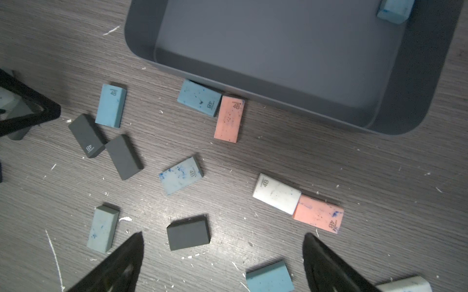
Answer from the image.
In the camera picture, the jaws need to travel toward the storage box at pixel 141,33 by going up.
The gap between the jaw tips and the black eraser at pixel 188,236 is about 101 millimetres.
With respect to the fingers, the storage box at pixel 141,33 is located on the left.
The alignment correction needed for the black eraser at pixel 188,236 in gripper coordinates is 43 millimetres to the left and 73 millimetres down.
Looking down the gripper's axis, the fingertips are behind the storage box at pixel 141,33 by 136 millimetres.
